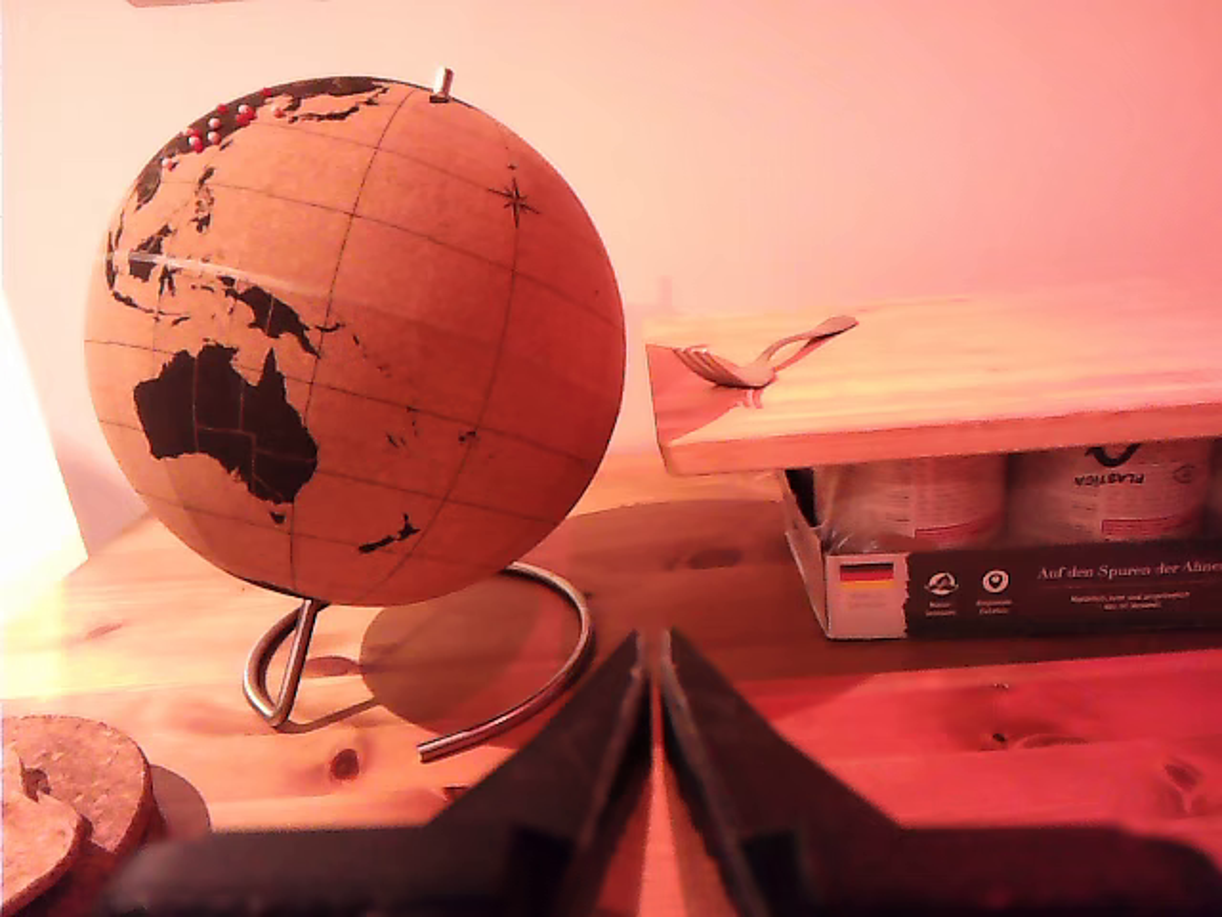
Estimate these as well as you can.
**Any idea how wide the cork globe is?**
8.8 inches.

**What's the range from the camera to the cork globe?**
12.8 inches.

